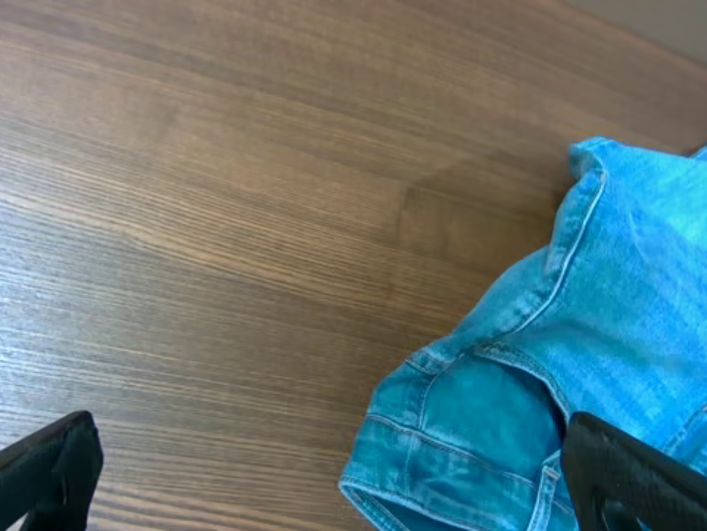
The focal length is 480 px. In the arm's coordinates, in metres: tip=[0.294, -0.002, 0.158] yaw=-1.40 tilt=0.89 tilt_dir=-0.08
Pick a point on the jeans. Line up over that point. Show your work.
Jeans: at (634, 326)
Going straight down, the gripper lands at: (238, 452)
Gap right in the image ~ 0.205 m
Gap up in the image ~ 0.067 m
Image right, in the arm's axes = (cos(yaw), sin(yaw)) = (cos(-1.40), sin(-1.40)) = (0.170, -0.985)
Image up, in the arm's axes = (-sin(yaw), cos(yaw)) = (0.985, 0.170)
Move = gap right * image right + gap up * image up = 0.205 * (0.170, -0.985) + 0.067 * (0.985, 0.170) = (0.101, -0.191) m
Target = tip + move = (0.294, -0.002) + (0.101, -0.191) = (0.395, -0.193) m
Length of the move = sqrt(0.101**2 + (-0.191)**2) = 0.216 m
Lined up before moving (within 0.02 m)? 0.216 >= 0.02, so no
